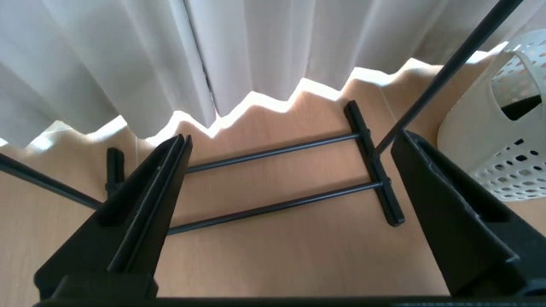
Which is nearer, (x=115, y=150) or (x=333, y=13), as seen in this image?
(x=333, y=13)

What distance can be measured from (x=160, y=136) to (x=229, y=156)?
23.9cm

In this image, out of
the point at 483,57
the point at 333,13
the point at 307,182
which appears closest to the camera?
the point at 333,13

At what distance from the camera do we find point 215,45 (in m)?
0.661

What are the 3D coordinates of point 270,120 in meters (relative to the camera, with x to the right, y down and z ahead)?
(0.006, -0.109, 0.928)

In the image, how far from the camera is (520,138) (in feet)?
1.851

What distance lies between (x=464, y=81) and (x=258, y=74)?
75.1 centimetres

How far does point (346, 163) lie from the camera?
856mm

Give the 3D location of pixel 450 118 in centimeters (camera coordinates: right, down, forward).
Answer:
(52.8, -10.3, 79.8)

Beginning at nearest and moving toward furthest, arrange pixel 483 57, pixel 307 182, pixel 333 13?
pixel 333 13
pixel 307 182
pixel 483 57

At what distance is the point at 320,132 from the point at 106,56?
0.621 m

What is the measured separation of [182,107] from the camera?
34.87 inches

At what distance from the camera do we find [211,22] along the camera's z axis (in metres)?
0.605

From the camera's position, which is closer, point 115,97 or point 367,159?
point 115,97

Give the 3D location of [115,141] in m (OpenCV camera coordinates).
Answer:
(-0.495, -0.037, 0.894)

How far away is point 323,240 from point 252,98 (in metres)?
0.508

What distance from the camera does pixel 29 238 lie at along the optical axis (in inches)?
30.21

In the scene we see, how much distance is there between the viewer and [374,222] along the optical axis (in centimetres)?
77.8

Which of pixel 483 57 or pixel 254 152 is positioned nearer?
pixel 254 152

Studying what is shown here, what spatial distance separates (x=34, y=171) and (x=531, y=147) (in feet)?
3.158

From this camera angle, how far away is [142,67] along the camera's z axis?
2.270 feet

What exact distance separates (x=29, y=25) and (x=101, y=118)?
334 mm

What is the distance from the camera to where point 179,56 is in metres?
0.636
